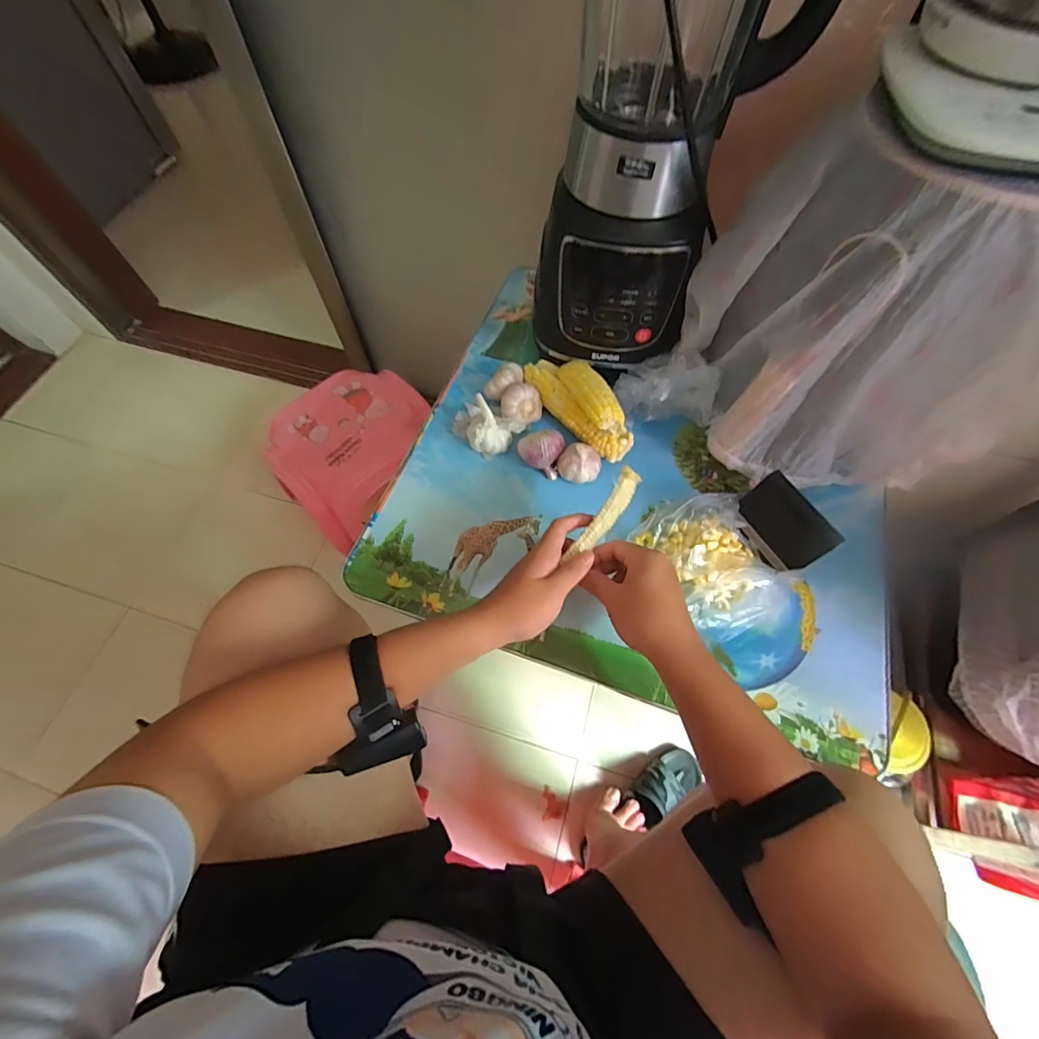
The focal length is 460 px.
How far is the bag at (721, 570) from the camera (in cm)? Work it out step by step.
Edge pixels: (692, 497), (807, 648)
Actual span ≈ 21.2 cm
Apparent span = √((807 - 692)² + (648 - 497)²) = 190 px
Depth = focal length · actual span / apparent span = 460 · 21.2 / 190 = 51.3 cm
